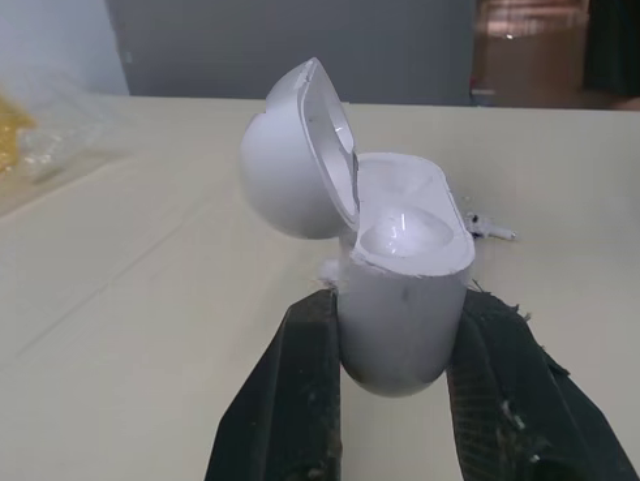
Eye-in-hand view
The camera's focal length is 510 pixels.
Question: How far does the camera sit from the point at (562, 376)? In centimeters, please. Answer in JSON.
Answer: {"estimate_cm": 6.5}

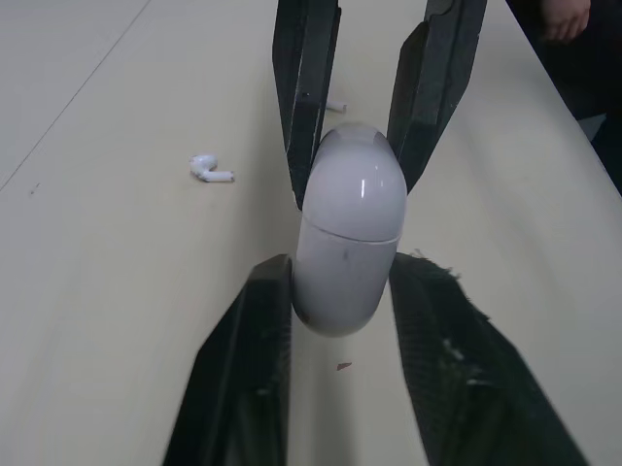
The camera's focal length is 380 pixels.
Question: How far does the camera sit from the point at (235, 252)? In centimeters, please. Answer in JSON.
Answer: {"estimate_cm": 21.4}

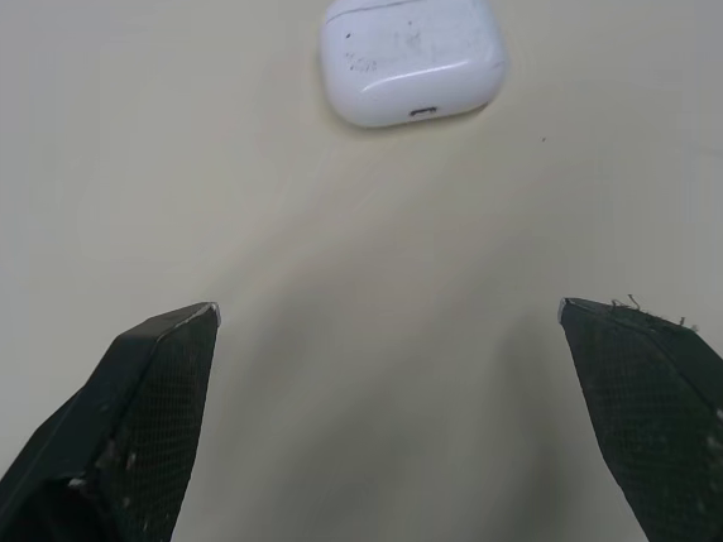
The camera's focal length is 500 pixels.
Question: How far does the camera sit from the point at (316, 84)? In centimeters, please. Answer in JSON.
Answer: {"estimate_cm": 15.2}

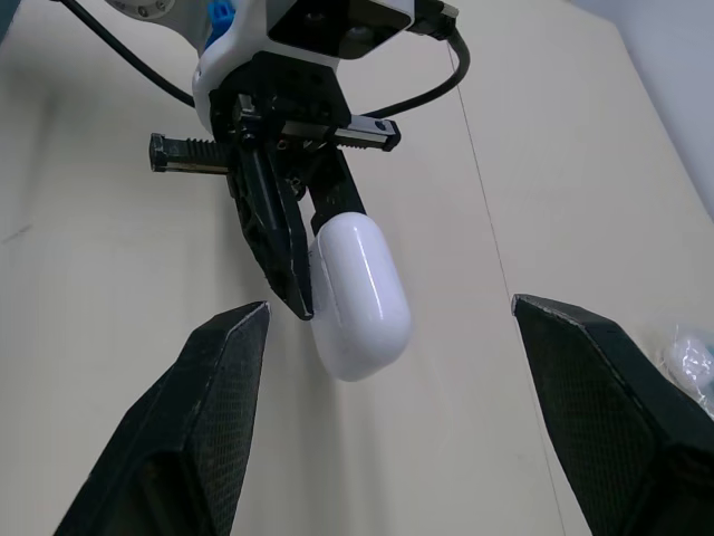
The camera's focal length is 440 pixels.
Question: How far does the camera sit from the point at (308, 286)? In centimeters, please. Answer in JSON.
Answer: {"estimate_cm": 14.4}

